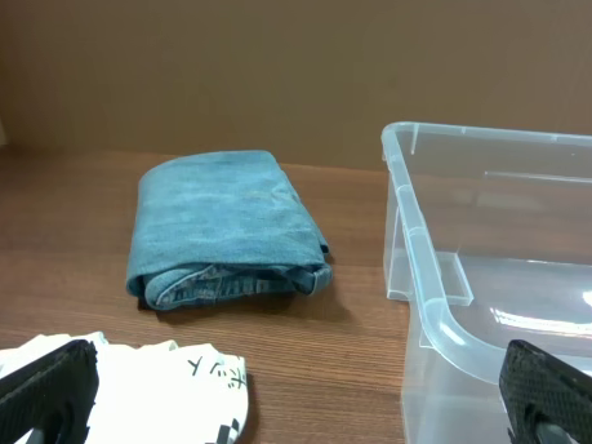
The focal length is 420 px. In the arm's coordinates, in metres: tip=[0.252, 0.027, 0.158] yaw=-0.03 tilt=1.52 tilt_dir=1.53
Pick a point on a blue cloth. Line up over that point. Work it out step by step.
Blue cloth: pixel (228, 242)
Where the gripper would land: below the picture
Gap right in the picture ≈ -0.056 m
Gap up in the picture ≈ 0.230 m
Picture right, in the arm's axes = (cos(yaw), sin(yaw)) = (cos(-0.03), sin(-0.03)) = (1.000, -0.030)
Picture up, in the arm's axes = (-sin(yaw), cos(yaw)) = (0.030, 1.000)
Move = gap right × picture right + gap up × picture up = -0.056 × (1.000, -0.030) + 0.230 × (0.030, 1.000) = (-0.049, 0.232) m
New position = tip + move = (0.252, 0.027) + (-0.049, 0.232) = (0.203, 0.259) m
Distance to move = √((-0.049)² + 0.232²) = 0.237 m
Lined up before the move (within 0.02 m)? 0.237 ≥ 0.02, so no
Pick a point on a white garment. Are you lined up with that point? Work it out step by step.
White garment: pixel (170, 398)
Where the gripper would land: below the picture
Gap right in the picture ≈ -0.070 m
Gap up in the picture ≈ 0.093 m
Picture right, in the arm's axes = (cos(yaw), sin(yaw)) = (cos(-0.03), sin(-0.03)) = (1.000, -0.030)
Picture up, in the arm's axes = (-sin(yaw), cos(yaw)) = (0.030, 1.000)
Move = gap right × picture right + gap up × picture up = -0.070 × (1.000, -0.030) + 0.093 × (0.030, 1.000) = (-0.067, 0.095) m
New position = tip + move = (0.252, 0.027) + (-0.067, 0.095) = (0.185, 0.122) m
Distance to move = √((-0.067)² + 0.095²) = 0.116 m
Lined up (within 0.02 m)? 0.116 ≥ 0.02, so no
